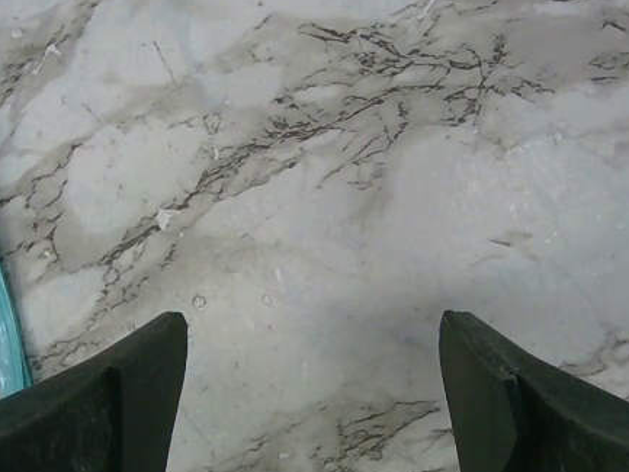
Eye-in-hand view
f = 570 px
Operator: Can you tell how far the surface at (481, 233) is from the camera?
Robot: Looks like 0.208 m.
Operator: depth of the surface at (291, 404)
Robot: About 0.220 m.
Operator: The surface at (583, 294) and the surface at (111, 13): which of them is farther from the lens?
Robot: Farther: the surface at (111, 13)
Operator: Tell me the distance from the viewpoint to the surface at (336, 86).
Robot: 0.223 m or so.
